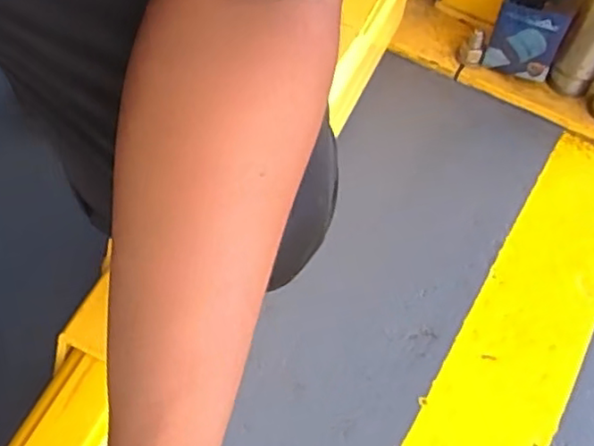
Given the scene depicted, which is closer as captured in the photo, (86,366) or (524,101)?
(86,366)

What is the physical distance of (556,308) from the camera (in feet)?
2.00

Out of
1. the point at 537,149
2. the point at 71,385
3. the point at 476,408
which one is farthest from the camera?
the point at 537,149

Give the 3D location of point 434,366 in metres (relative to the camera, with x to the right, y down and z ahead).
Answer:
(0.118, 0.126, 0.565)

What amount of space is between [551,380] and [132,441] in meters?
0.43

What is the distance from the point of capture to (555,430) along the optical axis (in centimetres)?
54.4

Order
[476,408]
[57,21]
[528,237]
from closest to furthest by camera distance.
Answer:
1. [57,21]
2. [476,408]
3. [528,237]

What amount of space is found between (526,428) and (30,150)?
0.59 meters

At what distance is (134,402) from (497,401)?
387mm

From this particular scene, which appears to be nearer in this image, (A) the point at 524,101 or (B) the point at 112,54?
(B) the point at 112,54

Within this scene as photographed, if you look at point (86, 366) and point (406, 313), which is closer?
point (86, 366)

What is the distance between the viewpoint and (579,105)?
2.436ft

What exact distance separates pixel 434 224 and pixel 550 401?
0.20m

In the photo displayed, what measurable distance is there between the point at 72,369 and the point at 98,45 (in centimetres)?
22.3

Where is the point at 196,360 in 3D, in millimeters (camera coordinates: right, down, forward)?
(-42, 56, 252)

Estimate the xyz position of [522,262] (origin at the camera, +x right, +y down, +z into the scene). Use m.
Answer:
(0.215, 0.038, 0.634)

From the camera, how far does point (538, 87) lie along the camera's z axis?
75.8cm

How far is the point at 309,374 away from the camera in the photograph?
54.5 centimetres

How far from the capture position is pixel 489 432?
1.745ft

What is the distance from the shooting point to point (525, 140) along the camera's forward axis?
73.4 cm

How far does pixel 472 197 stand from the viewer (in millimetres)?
690

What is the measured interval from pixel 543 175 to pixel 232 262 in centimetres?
53.8

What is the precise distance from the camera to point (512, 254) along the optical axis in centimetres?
63.8
